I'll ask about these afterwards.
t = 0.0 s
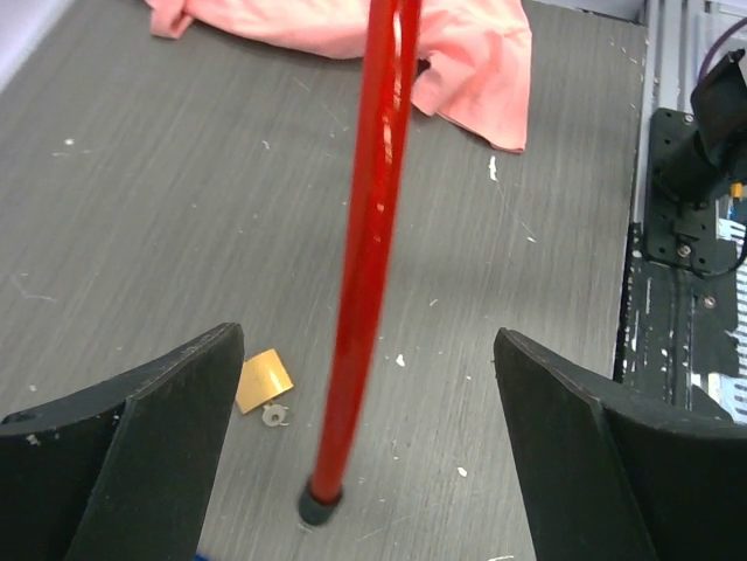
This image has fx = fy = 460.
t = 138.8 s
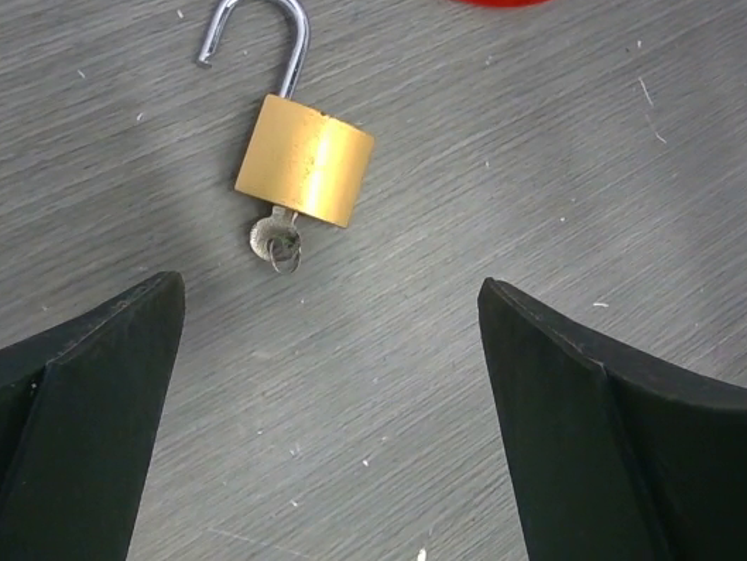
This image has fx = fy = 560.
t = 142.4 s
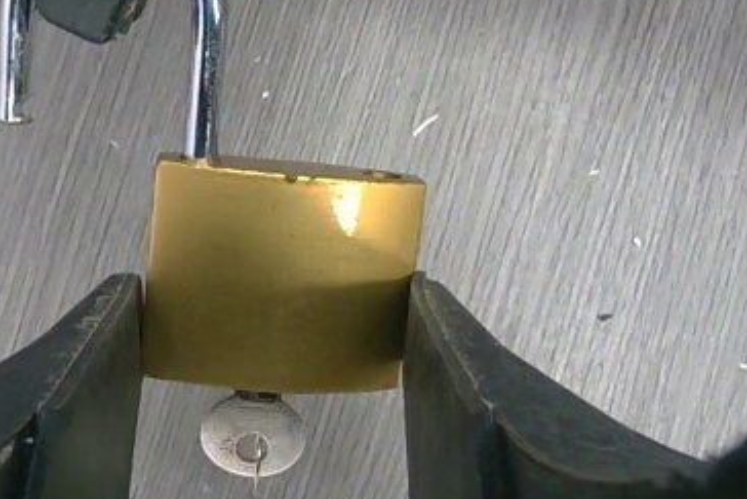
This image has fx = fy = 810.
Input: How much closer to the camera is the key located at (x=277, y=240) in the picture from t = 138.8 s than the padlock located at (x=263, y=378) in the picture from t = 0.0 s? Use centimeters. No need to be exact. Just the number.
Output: 17
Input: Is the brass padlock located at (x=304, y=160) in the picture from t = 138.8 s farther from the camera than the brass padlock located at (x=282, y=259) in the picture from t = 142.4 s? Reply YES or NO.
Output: YES
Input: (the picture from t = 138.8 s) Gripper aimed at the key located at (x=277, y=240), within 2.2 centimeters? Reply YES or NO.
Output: NO
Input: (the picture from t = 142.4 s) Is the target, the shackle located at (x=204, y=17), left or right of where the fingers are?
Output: left
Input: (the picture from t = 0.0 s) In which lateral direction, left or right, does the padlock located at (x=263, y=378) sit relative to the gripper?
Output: left
